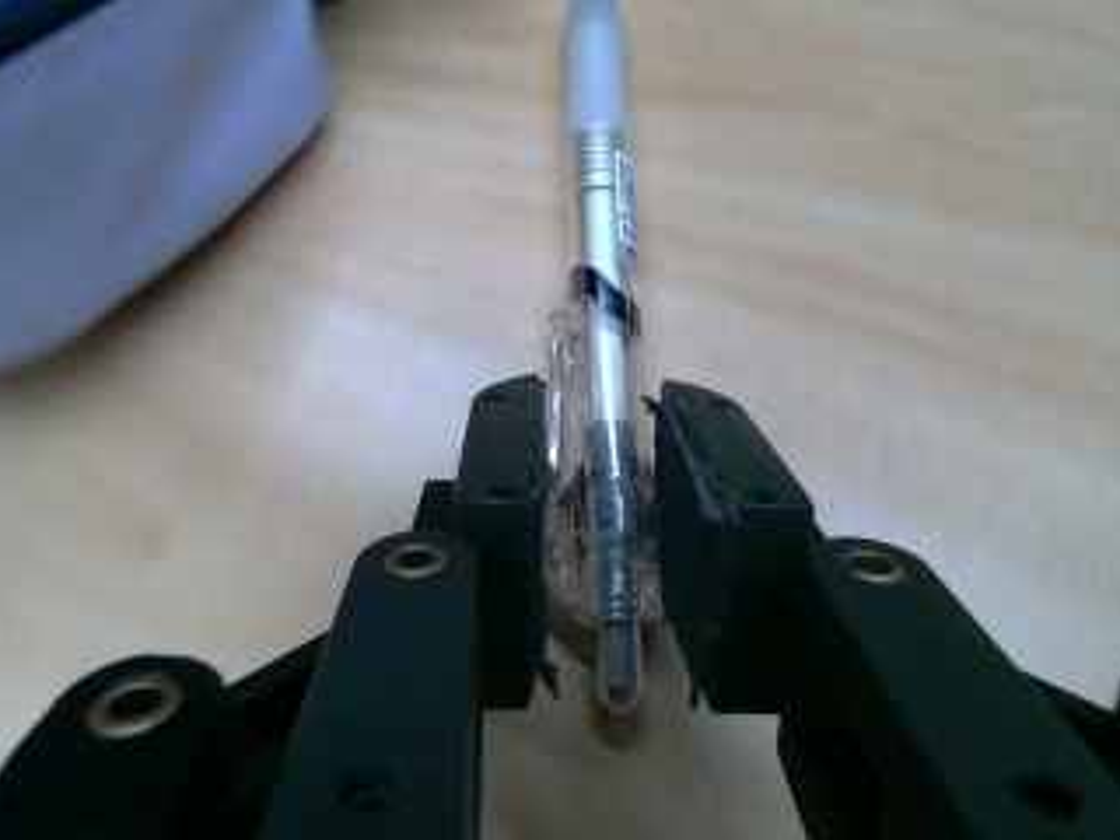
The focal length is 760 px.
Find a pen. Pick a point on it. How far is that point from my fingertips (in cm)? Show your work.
Where the fingertips would meet: pixel (598, 464), depth ~ 11.2 cm
Pen: pixel (596, 533), depth ~ 9.2 cm
Forward = object depth - fingertip depth = 9.2 - 11.2 = -2.0 cm
Right of the fingertips ~ -0.2 cm
Down from the fingertips ~ 0.7 cm
Distance = sqrt(forward**2 + right**2 + down**2) = sqrt((-2.0)**2 + (-0.2)**2 + 0.7**2) = 2.1 cm
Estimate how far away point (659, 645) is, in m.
0.090
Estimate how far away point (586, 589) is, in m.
0.090
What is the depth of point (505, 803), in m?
0.095
